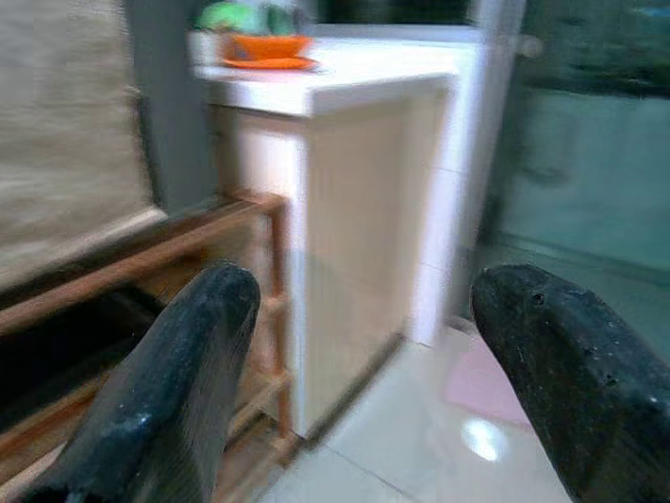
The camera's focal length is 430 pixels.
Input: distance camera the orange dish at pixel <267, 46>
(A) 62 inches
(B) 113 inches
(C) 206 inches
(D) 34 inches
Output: D
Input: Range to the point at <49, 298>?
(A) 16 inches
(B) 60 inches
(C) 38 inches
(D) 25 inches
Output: A
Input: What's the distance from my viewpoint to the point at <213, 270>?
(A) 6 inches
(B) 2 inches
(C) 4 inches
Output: C
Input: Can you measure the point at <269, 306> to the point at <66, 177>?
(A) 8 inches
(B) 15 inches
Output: B
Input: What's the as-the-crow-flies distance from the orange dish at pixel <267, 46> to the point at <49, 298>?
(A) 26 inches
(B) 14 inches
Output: A
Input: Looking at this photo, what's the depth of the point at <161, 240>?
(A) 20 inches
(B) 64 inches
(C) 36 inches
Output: A
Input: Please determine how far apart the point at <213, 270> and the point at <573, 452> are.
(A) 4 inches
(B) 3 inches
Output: B
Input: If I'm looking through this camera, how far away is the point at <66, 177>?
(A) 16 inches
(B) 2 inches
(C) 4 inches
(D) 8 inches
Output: A
